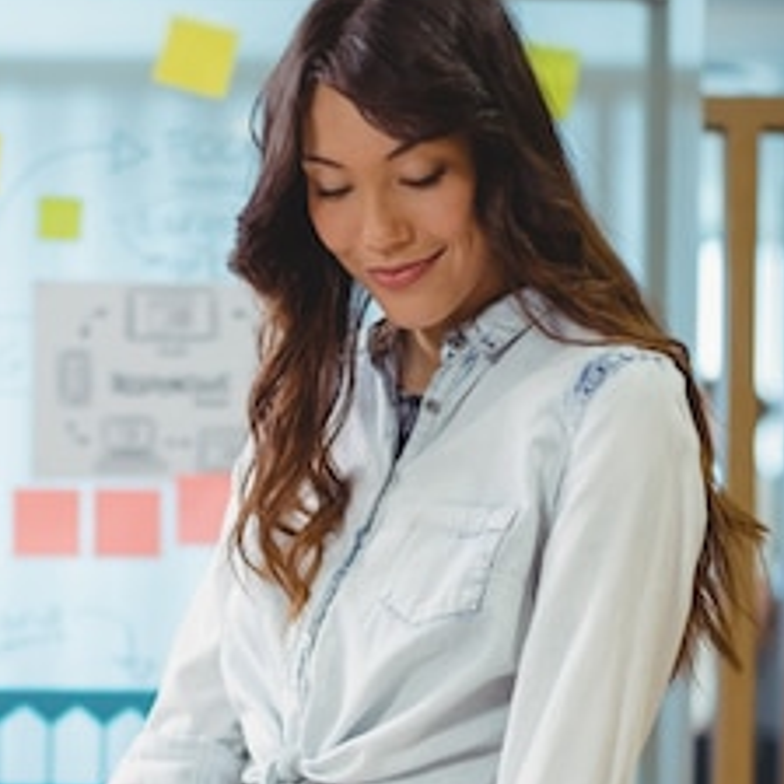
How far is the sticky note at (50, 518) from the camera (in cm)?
309.6
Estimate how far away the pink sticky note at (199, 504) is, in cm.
309.2
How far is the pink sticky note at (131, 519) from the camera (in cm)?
309.2
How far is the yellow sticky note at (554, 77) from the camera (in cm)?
308.2
